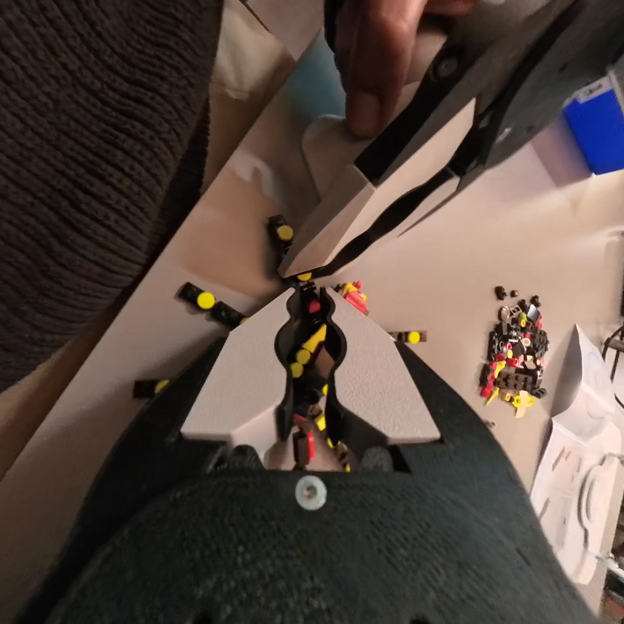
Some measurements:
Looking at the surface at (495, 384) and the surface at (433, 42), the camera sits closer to the surface at (433, 42).
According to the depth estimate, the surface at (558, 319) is 0.316m from the camera.
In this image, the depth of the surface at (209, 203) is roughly 0.135m.
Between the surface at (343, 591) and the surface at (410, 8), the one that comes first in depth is the surface at (343, 591).
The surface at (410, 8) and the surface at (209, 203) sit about 0.108m from each other.
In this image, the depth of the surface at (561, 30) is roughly 0.075m.
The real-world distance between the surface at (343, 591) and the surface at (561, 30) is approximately 0.145m.
